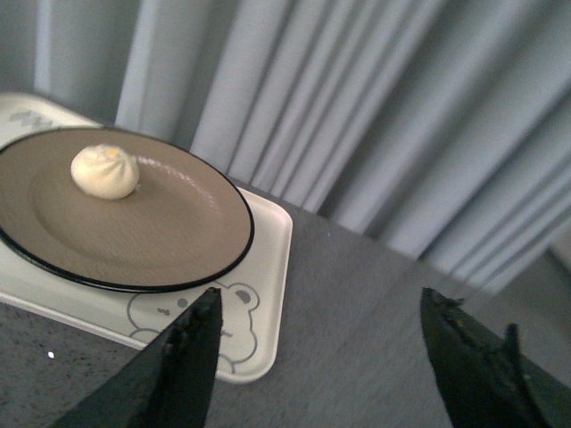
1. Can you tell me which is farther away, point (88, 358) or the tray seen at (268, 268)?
The tray seen at (268, 268)
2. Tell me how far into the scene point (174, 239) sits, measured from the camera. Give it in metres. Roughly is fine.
0.34 metres
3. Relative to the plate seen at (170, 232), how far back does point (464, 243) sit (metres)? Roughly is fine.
0.21 metres
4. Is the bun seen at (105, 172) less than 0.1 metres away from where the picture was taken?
No
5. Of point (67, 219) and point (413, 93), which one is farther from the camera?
Point (413, 93)
